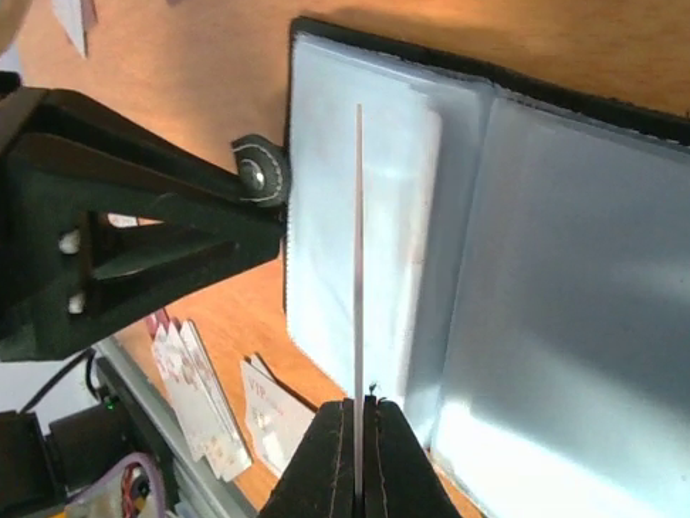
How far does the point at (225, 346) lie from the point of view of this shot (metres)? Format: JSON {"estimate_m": 0.284}
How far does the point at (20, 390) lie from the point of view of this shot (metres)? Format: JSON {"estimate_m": 0.747}
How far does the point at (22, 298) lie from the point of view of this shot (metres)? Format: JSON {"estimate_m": 0.154}
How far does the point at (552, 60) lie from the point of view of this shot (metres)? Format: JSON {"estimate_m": 0.099}
